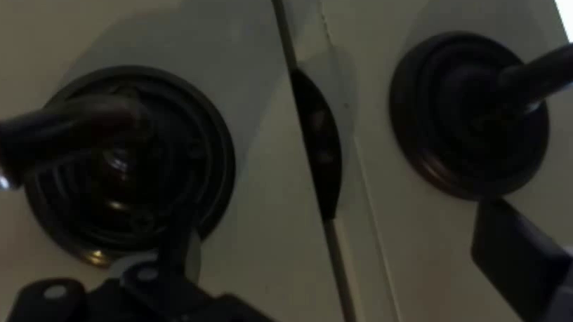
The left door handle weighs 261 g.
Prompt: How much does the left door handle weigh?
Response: 261 g

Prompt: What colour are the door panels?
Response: White

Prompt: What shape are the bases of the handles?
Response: The bases of the handles are round.

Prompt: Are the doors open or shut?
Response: Shut

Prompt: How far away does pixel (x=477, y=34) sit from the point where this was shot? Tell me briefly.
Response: Pixel (x=477, y=34) sits 223mm from the camera.

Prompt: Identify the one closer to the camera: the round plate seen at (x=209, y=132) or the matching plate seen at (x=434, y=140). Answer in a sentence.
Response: Of the round plate seen at (x=209, y=132) and the matching plate seen at (x=434, y=140), the lower depth value goes to the round plate.

